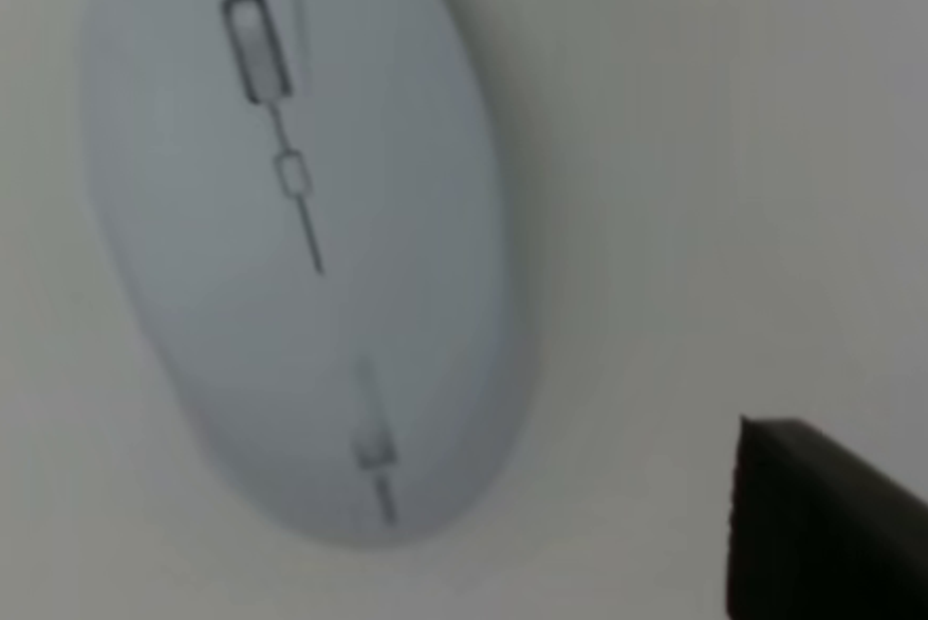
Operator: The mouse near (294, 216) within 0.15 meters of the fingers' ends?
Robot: Yep
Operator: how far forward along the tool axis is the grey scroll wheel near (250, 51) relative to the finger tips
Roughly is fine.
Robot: Still 0.08 meters.
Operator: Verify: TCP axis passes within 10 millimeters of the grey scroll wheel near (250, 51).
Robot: Nope
